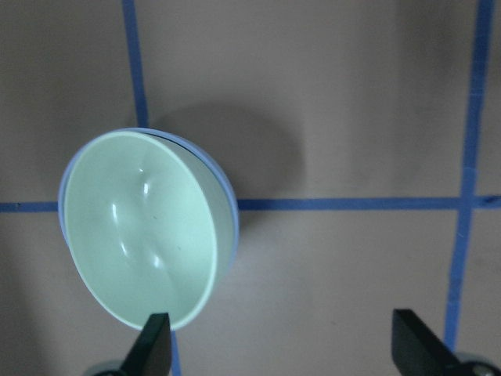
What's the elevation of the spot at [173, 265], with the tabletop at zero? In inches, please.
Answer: 0.9 inches
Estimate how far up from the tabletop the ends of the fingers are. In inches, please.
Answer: 5.4 inches
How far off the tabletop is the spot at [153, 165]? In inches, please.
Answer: 0.7 inches
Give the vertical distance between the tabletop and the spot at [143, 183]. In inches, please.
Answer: 0.6 inches
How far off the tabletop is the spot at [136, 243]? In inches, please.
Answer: 0.9 inches
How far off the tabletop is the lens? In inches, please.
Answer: 10.7 inches
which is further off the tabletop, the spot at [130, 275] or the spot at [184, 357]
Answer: the spot at [130, 275]
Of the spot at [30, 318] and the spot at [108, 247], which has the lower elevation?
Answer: the spot at [30, 318]
